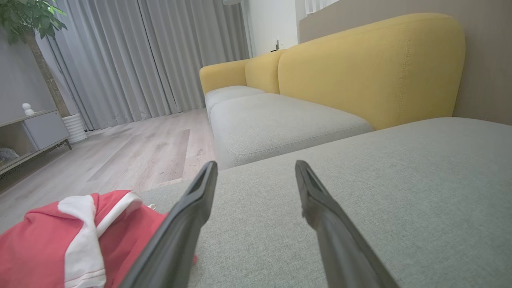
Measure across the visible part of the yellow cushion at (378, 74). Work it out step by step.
Real span ≈ 108.2 cm
Endpoints: (280, 92), (464, 59)
Apparent span = sqrt((464 - 280)^2 + (92 - 59)^2) = 187 px
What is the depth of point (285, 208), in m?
0.289
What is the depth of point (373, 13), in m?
0.989
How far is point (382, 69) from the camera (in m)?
0.672
